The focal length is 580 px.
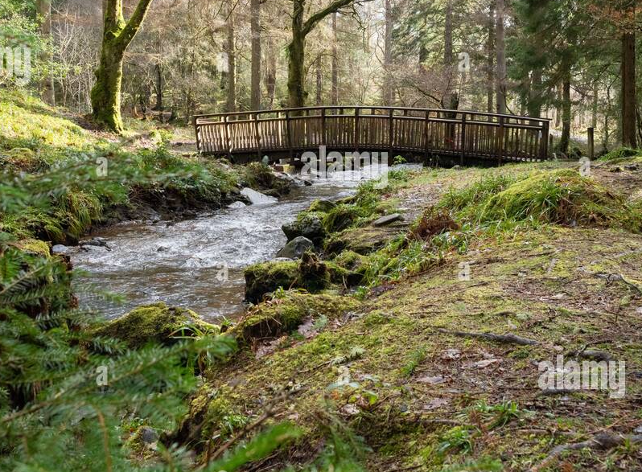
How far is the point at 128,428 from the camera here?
3.69 metres

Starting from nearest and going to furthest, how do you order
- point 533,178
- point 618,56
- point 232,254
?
point 533,178, point 232,254, point 618,56

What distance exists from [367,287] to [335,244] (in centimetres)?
252

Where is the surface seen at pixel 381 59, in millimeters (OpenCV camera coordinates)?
(4150, -12002, 38863)

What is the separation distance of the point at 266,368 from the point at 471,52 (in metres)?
30.9

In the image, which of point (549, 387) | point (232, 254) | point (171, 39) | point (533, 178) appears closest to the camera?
point (549, 387)

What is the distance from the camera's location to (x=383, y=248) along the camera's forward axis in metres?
6.82

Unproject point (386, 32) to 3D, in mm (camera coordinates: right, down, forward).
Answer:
(3900, -12076, 33764)

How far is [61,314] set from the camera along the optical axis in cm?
184

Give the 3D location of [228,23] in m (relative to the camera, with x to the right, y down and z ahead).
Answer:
(-3.90, -8.97, 24.28)

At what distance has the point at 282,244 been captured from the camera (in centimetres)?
984

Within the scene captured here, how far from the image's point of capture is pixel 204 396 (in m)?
3.72

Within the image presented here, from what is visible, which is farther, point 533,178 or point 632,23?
point 632,23

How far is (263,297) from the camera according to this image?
19.3 ft

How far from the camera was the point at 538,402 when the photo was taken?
8.25 feet

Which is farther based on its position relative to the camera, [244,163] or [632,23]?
[244,163]

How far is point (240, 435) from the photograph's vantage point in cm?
190

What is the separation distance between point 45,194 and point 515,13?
27869 millimetres

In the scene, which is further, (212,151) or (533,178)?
(212,151)

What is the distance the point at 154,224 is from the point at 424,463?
10.00 meters

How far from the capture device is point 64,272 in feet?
6.55

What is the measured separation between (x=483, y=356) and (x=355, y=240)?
4.64 m

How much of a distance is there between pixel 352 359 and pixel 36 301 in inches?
78.0
